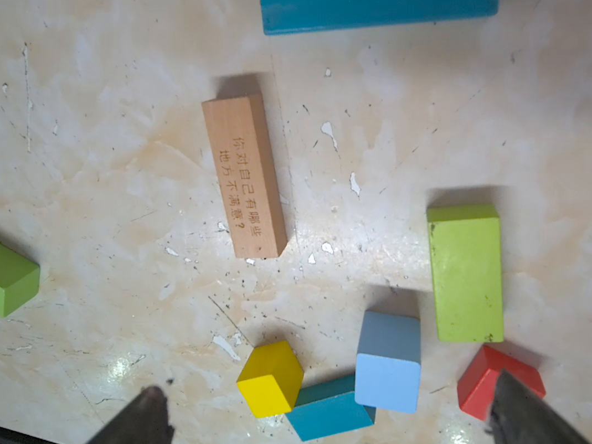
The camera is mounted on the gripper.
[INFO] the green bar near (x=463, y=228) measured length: 6.2 centimeters
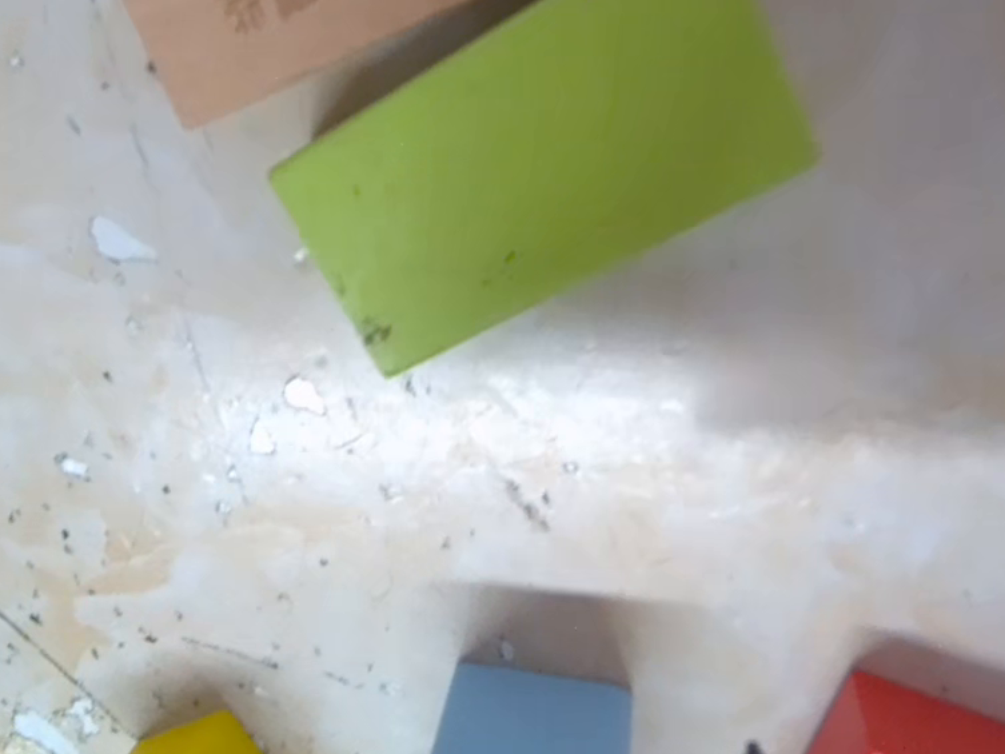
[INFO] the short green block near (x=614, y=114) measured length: 6.1 centimeters
